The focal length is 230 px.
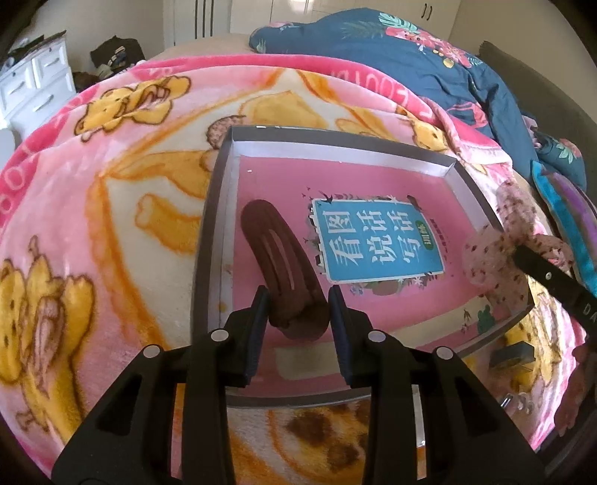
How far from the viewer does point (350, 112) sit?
32.1 cm

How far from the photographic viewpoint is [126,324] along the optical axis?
0.396 feet

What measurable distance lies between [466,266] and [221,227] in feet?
0.776

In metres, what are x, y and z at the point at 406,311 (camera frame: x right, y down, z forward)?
(0.085, 0.058, 0.160)

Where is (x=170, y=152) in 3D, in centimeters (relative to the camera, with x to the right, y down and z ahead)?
(-14.4, -9.6, 21.7)

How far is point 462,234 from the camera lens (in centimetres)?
22.0

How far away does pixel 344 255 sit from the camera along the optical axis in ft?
0.582

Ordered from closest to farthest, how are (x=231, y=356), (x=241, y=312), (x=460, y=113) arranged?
1. (x=231, y=356)
2. (x=241, y=312)
3. (x=460, y=113)

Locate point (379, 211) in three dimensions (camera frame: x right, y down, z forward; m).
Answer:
(0.078, -0.026, 0.212)

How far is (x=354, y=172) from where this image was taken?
24.3 cm

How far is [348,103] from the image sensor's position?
1.122ft

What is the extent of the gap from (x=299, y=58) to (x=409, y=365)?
51.1 centimetres

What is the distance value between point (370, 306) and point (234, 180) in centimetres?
16.1

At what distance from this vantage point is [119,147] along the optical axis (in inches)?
8.31

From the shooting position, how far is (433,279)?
18.0 cm

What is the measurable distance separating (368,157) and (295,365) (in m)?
0.228

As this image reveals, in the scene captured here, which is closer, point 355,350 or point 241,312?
point 355,350

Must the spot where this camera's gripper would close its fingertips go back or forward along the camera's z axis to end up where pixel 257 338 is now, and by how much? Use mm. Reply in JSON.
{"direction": "back", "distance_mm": 47}

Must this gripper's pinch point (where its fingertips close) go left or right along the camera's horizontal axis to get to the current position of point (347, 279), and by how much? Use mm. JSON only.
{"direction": "right", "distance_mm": 37}

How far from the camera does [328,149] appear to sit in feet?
0.779

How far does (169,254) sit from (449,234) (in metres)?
0.273

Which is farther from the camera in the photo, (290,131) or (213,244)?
(290,131)

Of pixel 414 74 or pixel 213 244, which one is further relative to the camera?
pixel 414 74

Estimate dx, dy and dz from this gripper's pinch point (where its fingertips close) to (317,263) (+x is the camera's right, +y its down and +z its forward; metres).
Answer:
(0.014, -0.016, 0.040)

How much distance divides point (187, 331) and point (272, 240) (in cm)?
8.4

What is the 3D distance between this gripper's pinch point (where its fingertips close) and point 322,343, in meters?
0.039

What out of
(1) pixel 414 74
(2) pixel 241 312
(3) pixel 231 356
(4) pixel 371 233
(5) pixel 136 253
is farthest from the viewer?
(1) pixel 414 74
